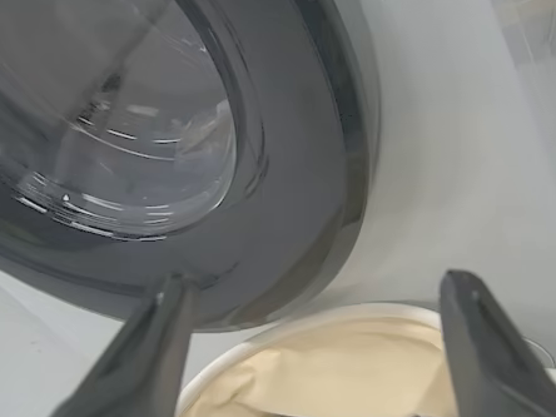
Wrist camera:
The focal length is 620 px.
- What distance separates point <367, 401> from point <163, 347> (inches)?
- around 19.8 in
- How far is it from point <63, 322> over to point <278, 51> (inches)?
- around 20.5 in
- point <430, 189> or point <163, 347> nearer to camera
- point <163, 347>
- Give me the depth of point <135, 6>. (in inches)
- around 17.3 in
- Of point <63, 322> and point <367, 401>, which one is farther from the camera?
- point <63, 322>
- What distance is there between point <135, 6> and point <504, 36> (inches)?
- around 10.0 in
- Could you estimate how far point <278, 51> is from the camera (inches)?
- around 13.1 in
- Report the depth value at point <504, 36>. (in inches)
- around 13.0 in
